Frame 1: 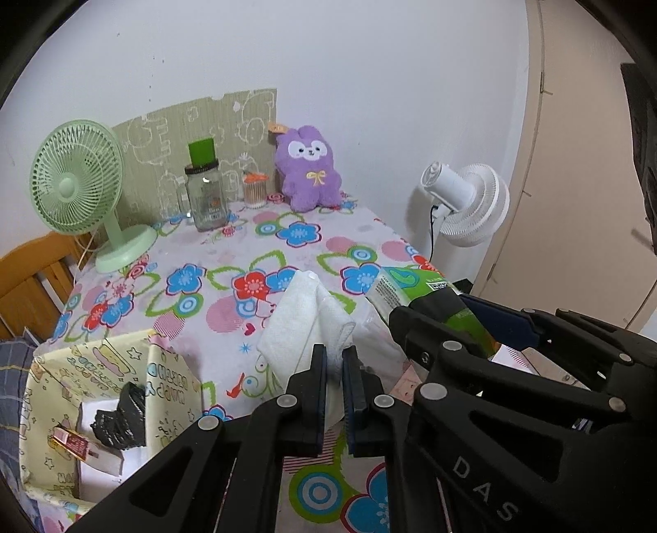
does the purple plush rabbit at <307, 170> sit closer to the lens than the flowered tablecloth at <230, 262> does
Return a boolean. false
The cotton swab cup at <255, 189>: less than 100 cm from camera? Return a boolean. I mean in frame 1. true
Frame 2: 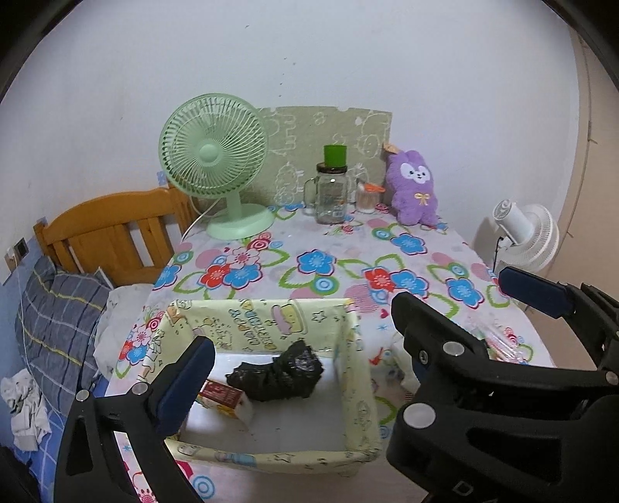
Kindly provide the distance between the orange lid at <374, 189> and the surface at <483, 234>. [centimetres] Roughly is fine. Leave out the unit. 59
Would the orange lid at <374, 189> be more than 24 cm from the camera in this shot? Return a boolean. true
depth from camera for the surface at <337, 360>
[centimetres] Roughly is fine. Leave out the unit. 25
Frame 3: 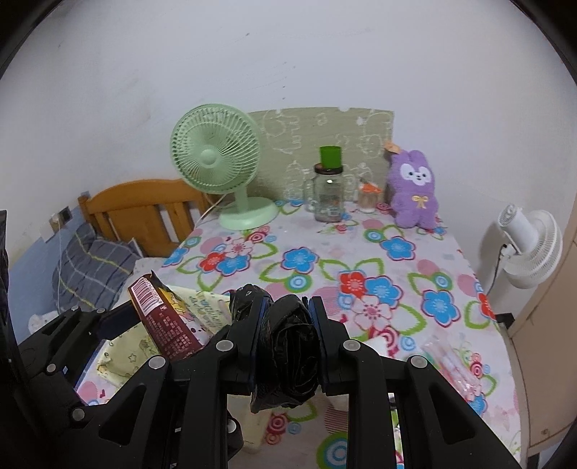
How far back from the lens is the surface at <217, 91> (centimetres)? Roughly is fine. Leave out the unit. 52
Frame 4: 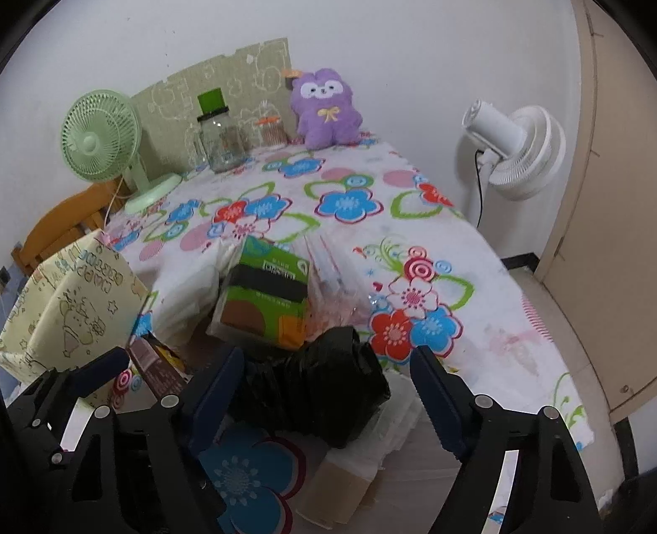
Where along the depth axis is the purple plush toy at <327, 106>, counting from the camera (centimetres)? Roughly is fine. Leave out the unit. 46
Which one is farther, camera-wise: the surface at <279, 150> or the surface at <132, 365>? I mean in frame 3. surface at <279, 150>
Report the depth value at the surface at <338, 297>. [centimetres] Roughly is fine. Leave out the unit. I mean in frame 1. 34
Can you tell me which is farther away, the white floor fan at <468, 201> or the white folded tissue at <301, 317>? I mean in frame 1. white floor fan
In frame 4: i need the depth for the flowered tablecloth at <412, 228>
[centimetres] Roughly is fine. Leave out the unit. 25
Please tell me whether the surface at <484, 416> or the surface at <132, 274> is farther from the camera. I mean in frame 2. surface at <132, 274>
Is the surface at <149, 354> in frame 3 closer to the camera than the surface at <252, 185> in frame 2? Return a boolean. true
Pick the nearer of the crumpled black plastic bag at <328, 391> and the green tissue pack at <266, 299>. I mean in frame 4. crumpled black plastic bag
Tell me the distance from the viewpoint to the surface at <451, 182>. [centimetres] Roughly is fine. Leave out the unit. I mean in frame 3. 53
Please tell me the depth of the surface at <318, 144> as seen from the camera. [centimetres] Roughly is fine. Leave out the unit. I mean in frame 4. 48
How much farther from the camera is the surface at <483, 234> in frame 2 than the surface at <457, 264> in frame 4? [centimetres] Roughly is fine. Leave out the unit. 58
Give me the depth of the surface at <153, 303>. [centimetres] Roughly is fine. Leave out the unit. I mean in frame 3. 11
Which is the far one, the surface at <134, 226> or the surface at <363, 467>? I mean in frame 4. surface at <134, 226>
